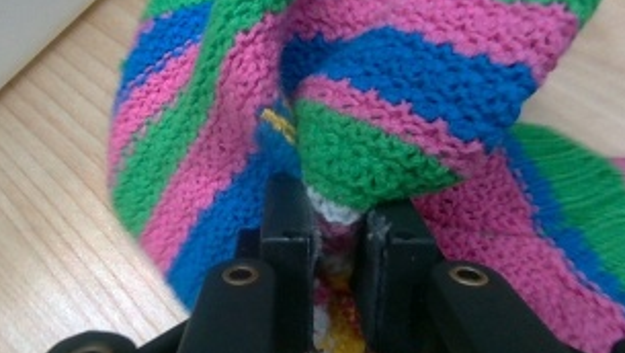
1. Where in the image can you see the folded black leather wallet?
Folded black leather wallet not found.
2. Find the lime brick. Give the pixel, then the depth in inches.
Can't see any lime brick.
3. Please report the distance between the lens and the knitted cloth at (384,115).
3.4 inches.
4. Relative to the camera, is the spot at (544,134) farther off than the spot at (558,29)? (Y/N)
Y.
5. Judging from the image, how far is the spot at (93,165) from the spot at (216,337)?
4.3 inches.
